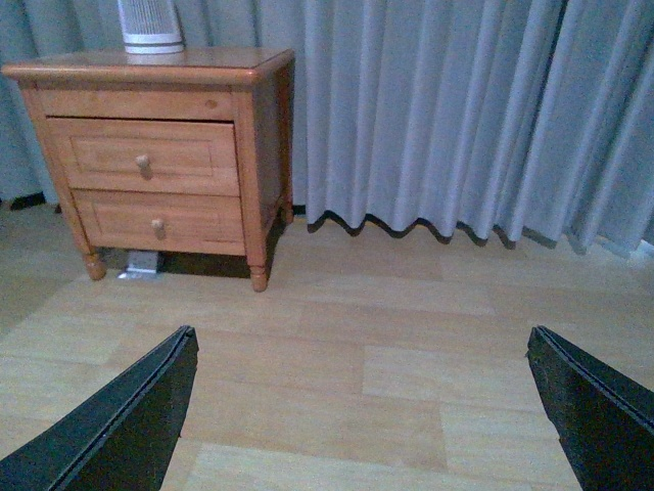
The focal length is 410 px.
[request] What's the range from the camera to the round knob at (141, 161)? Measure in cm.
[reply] roughly 79.9cm
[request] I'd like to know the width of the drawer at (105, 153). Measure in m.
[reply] roughly 0.139m
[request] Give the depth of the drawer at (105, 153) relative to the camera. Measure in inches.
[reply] roughly 31.8in
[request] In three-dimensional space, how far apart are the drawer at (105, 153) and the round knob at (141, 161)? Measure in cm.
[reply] roughly 7.9cm
